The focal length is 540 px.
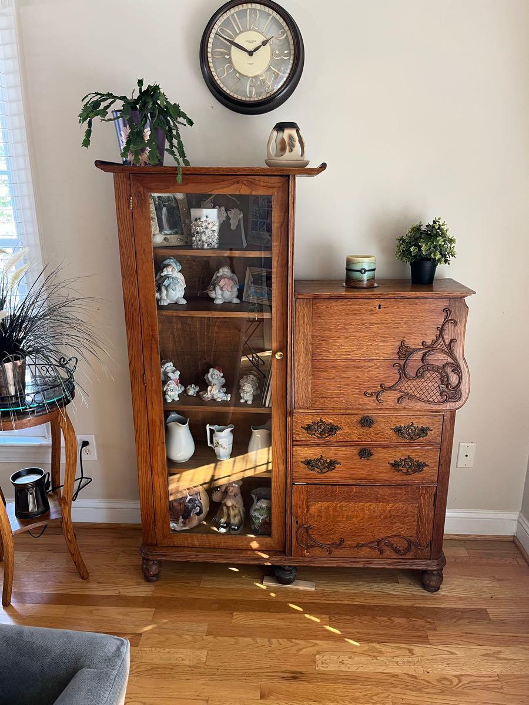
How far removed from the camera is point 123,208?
5.70 ft

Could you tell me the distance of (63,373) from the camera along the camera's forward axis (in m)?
2.29

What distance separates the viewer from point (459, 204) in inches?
79.4

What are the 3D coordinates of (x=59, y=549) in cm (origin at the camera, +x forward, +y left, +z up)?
(228, 86, -83)

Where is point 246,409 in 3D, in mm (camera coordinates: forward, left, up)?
(1952, 64, -206)

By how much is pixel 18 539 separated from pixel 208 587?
92 centimetres

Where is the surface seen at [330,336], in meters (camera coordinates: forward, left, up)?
(1.80, -0.22, 0.05)

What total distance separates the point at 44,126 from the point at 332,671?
214 centimetres

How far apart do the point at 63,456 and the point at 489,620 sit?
5.92 ft

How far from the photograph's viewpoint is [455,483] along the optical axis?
2295mm

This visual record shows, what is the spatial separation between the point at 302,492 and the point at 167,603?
2.10ft

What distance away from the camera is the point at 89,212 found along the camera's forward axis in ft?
6.91

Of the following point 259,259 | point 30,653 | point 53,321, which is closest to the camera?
point 30,653

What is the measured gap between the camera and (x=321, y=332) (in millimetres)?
1798

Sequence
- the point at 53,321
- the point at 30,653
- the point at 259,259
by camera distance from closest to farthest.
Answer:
the point at 30,653
the point at 259,259
the point at 53,321

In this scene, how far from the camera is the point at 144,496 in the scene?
2014 millimetres

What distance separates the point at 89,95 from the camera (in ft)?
6.08

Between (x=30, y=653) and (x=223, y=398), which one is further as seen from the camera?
(x=223, y=398)

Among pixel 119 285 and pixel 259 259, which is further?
pixel 119 285

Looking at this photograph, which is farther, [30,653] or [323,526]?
[323,526]

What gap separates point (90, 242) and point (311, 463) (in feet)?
3.95

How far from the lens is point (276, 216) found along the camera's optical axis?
1720 millimetres

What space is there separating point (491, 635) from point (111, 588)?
1.36 metres
